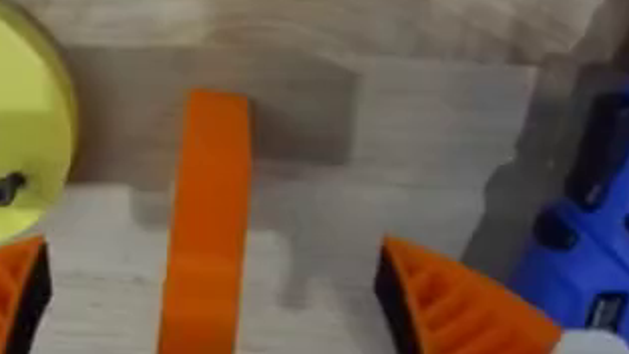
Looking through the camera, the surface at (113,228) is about 259 millimeters away.
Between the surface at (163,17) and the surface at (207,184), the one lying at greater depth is the surface at (163,17).
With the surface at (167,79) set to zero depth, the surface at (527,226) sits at 42 millimeters.
